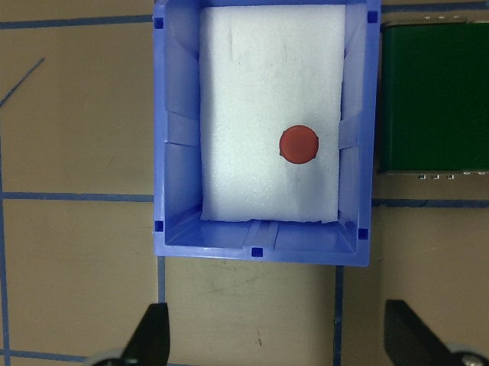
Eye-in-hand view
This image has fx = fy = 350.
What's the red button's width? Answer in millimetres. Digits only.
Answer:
37
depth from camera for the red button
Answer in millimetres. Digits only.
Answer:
345
